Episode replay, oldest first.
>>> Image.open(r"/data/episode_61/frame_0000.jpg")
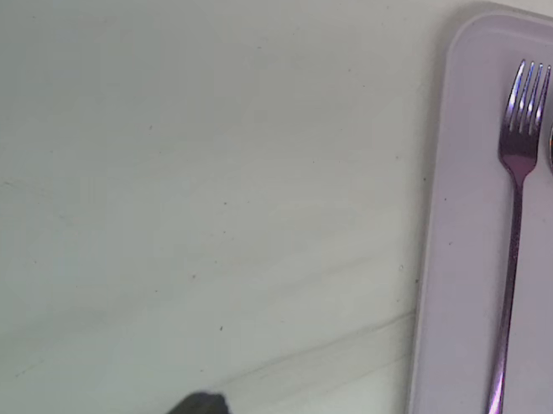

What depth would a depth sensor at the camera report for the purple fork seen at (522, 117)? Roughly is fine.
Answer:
293 millimeters
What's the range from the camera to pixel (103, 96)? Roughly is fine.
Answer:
289 millimeters
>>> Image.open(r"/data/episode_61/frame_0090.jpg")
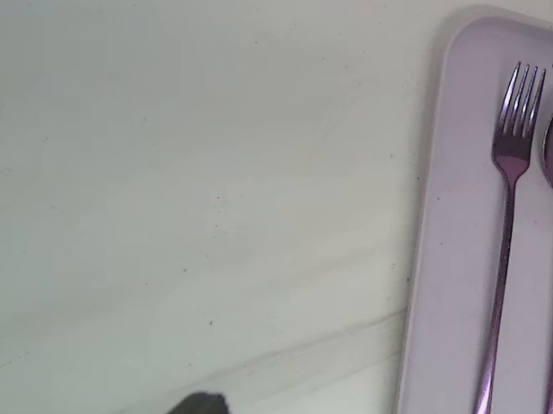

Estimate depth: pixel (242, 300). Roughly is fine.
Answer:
292 millimeters
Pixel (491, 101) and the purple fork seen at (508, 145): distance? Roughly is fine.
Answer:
26 millimeters
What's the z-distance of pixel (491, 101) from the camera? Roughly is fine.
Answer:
300 millimeters
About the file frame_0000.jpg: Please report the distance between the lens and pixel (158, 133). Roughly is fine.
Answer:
290 millimeters
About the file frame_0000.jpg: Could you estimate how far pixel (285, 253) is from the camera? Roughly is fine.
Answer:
292 millimeters
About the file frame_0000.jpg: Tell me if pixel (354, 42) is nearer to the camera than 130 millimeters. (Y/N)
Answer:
N
